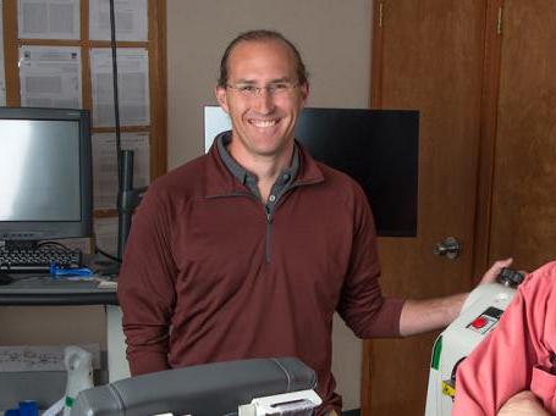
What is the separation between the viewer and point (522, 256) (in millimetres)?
3036

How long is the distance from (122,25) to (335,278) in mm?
1533

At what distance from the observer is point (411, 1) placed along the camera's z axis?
3.34m

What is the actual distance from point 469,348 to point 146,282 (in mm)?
663

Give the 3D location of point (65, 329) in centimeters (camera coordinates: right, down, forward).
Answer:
(-69, 41, 360)

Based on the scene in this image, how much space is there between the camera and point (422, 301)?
2.27 meters

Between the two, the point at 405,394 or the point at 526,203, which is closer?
the point at 526,203

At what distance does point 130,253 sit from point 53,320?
154cm

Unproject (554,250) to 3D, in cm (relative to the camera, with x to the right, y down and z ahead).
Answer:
(79, 12, 289)

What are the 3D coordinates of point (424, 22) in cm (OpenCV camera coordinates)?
(47, -59, 328)

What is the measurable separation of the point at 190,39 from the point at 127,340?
1.52 meters

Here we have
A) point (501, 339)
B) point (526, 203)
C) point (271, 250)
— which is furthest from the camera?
point (526, 203)

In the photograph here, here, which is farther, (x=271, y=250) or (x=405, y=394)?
(x=405, y=394)

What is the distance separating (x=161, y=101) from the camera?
136 inches

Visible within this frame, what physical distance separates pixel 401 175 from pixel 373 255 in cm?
56

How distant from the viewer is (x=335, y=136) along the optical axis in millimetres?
2792

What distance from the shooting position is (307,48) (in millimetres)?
3535

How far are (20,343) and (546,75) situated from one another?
1917 mm

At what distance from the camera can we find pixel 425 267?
3.42 meters

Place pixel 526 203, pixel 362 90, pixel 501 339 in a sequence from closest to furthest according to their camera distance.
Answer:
1. pixel 501 339
2. pixel 526 203
3. pixel 362 90

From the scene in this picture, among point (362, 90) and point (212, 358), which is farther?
point (362, 90)

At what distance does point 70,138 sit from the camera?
3.06 m

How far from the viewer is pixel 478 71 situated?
10.4 feet
